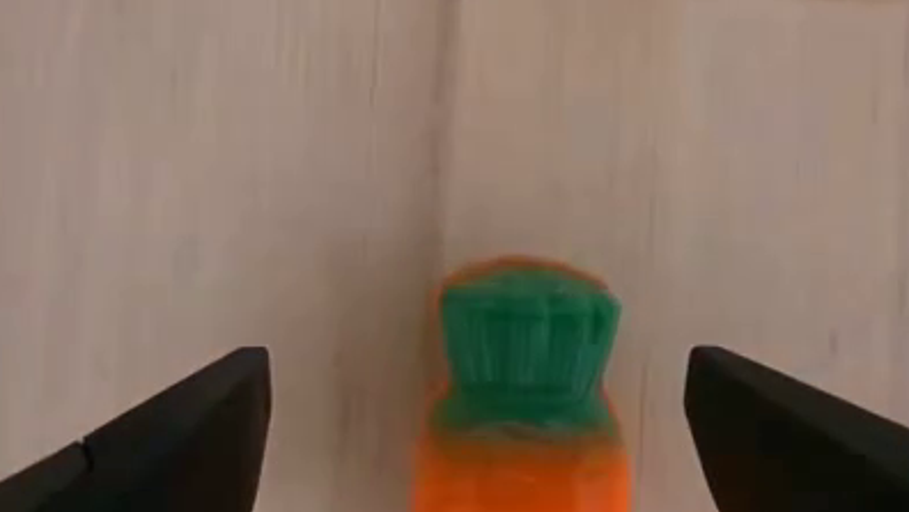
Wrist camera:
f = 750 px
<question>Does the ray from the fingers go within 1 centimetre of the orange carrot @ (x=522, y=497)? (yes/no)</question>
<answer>No.</answer>
